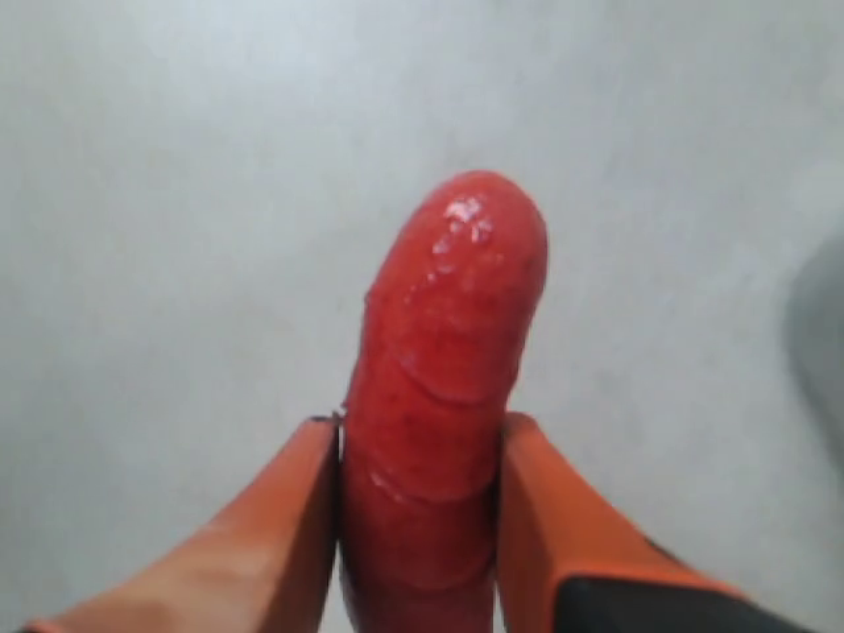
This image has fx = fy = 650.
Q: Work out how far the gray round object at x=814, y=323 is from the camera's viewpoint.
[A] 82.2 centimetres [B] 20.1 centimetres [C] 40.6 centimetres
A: B
